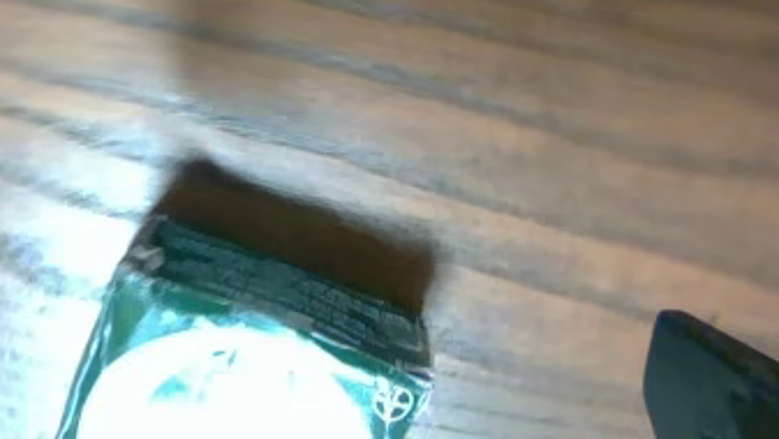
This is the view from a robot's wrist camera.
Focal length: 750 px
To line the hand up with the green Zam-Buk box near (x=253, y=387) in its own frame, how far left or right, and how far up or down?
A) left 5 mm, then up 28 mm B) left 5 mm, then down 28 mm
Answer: B
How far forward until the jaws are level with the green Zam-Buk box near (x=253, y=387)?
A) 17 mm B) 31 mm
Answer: B
